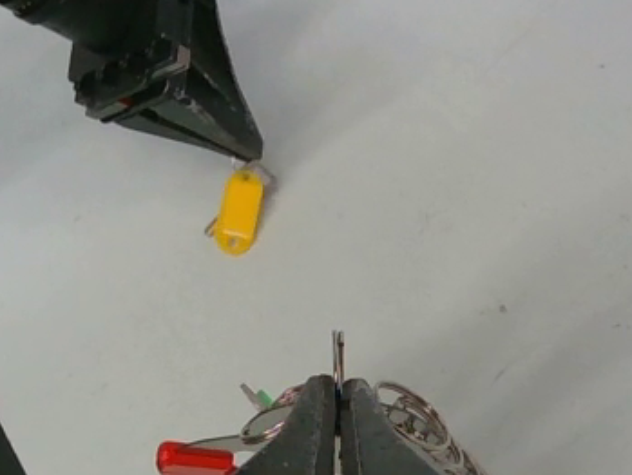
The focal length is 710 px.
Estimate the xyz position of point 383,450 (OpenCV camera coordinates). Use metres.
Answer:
(0.010, 0.030, 0.098)

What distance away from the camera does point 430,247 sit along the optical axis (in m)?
0.395

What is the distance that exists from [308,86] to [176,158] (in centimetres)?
9.9

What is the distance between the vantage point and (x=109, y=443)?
36.6 cm

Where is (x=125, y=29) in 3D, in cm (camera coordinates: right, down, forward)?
(-9.0, -9.8, 35.1)

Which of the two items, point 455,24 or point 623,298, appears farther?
point 455,24

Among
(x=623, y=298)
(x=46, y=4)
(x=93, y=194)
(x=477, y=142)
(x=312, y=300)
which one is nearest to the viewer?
(x=46, y=4)

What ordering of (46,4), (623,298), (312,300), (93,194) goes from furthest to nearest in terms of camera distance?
(93,194) > (312,300) > (623,298) > (46,4)

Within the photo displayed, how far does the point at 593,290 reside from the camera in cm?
36.1

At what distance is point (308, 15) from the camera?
20.42 inches

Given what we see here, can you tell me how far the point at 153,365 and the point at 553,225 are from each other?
23.3 centimetres

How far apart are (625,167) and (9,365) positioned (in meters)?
0.368

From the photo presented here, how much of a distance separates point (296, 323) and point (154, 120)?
0.426ft

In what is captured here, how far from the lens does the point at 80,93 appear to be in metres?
0.375

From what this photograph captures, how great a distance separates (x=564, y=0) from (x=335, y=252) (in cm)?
23.8

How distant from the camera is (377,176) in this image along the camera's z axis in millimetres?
428

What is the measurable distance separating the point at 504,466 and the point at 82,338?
24.2 cm

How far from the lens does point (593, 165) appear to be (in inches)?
15.91

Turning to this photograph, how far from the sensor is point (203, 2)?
14.95 inches

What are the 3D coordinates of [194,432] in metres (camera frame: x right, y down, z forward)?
(-0.062, 0.101, 0.360)

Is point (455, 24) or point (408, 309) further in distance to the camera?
point (455, 24)

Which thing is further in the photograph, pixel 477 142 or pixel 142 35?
pixel 477 142

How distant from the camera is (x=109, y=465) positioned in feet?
1.177
